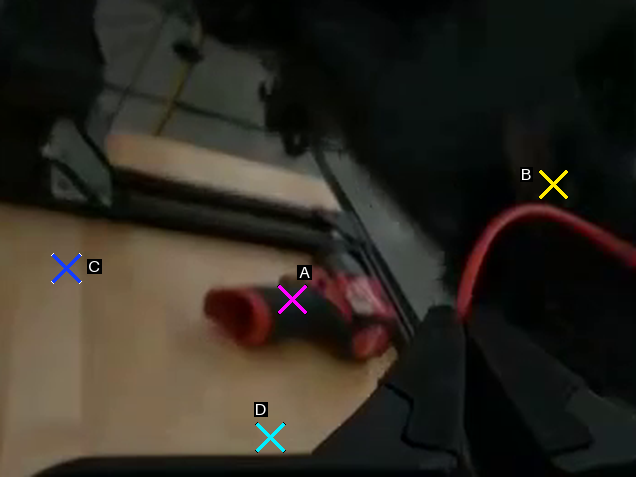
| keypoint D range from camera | 465 mm |
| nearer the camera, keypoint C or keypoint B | keypoint B |
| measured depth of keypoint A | 540 mm |
